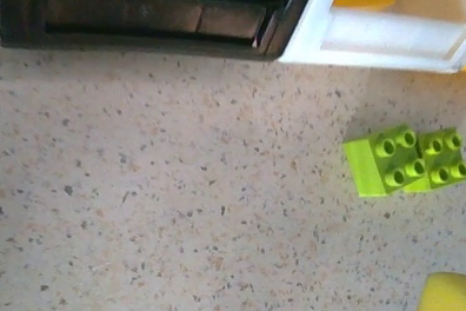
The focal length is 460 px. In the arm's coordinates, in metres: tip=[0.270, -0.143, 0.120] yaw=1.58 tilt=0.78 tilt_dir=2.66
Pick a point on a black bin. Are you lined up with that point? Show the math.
Black bin: pixel (139, 19)
Spot straight below the gripper: (83, 254)
Offset right in the image ≈ 0.008 m
Offset up in the image ≈ 0.089 m
Image right, in the arm's axes = (cos(yaw), sin(yaw)) = (cos(1.58), sin(1.58)) = (-0.009, 1.000)
Image up, in the arm's axes = (-sin(yaw), cos(yaw)) = (-1.000, -0.009)
Move = offset right × image right + offset up × image up = 0.008 × (-0.009, 1.000) + 0.089 × (-1.000, -0.009) = (-0.089, 0.007) m
Goal = tip + move = (0.270, -0.143) + (-0.089, 0.007) = (0.181, -0.136) m
Distance to move = √((-0.089)² + 0.007²) = 0.089 m
Lined up (within 0.02 m)? 0.089 ≥ 0.02, so no
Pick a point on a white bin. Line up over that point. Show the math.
White bin: pixel (398, 39)
Spot straight below the gripper: (83, 254)
Offset right in the image ≈ 0.142 m
Offset up in the image ≈ 0.102 m
Image right, in the arm's axes = (cos(yaw), sin(yaw)) = (cos(1.58), sin(1.58)) = (-0.009, 1.000)
Image up, in the arm's axes = (-sin(yaw), cos(yaw)) = (-1.000, -0.009)
Move = offset right × image right + offset up × image up = 0.142 × (-0.009, 1.000) + 0.102 × (-1.000, -0.009) = (-0.103, 0.141) m
Goal = tip + move = (0.270, -0.143) + (-0.103, 0.141) = (0.167, -0.002) m
Distance to move = √((-0.103)² + 0.141²) = 0.175 m
Lined up to begin with (within 0.02 m)? 0.175 ≥ 0.02, so no
